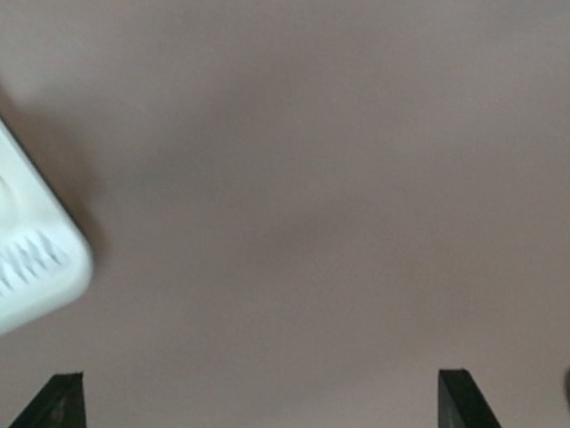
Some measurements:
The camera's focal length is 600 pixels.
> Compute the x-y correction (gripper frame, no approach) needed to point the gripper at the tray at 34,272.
left: 164 millimetres / down: 40 millimetres
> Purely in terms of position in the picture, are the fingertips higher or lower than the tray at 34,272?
lower
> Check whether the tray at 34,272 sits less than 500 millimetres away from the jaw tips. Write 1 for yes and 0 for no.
1
